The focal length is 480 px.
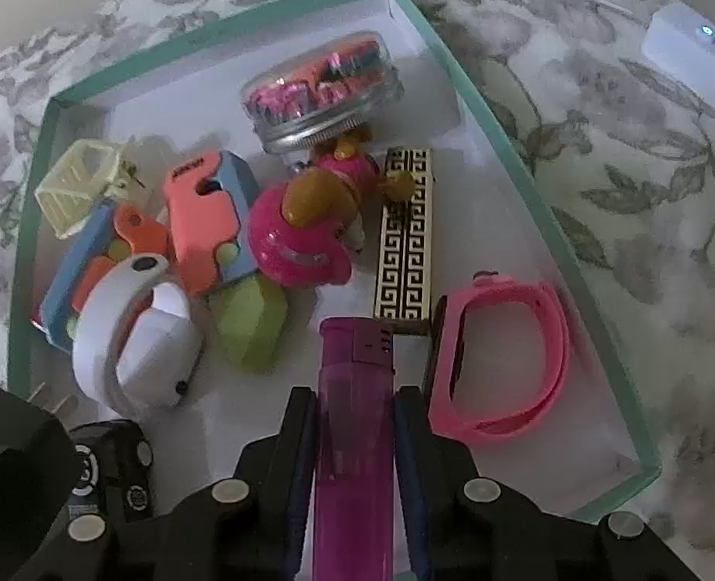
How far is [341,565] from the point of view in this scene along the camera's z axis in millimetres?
102

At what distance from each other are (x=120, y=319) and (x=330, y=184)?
8.4cm

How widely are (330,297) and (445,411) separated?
0.221 feet

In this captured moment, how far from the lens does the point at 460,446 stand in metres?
0.099

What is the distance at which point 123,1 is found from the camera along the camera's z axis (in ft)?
1.109

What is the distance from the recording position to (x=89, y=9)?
1.147 ft

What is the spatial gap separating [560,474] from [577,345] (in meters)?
0.048

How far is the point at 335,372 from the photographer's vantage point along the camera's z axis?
124 millimetres

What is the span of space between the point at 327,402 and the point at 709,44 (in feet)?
0.938

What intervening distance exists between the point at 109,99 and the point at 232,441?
0.230m

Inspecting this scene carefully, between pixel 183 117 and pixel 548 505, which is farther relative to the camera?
pixel 183 117

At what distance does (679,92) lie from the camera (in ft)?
0.710

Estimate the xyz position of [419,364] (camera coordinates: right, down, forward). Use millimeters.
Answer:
(23, 27, 174)

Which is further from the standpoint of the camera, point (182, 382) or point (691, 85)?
point (691, 85)

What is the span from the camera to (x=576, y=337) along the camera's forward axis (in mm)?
161

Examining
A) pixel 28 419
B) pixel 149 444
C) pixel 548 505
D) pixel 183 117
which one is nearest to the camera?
pixel 28 419

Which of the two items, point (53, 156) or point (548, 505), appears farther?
point (53, 156)

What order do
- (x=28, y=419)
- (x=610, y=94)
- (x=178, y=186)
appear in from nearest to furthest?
(x=28, y=419)
(x=178, y=186)
(x=610, y=94)

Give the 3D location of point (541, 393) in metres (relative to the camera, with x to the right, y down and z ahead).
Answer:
(0.064, 0.036, 0.153)

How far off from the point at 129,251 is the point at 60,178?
0.193 ft

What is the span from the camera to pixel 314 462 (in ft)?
0.375

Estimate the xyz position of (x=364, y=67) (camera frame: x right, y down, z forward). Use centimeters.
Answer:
(0.3, -8.7, 17.3)

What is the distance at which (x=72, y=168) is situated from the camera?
0.201m
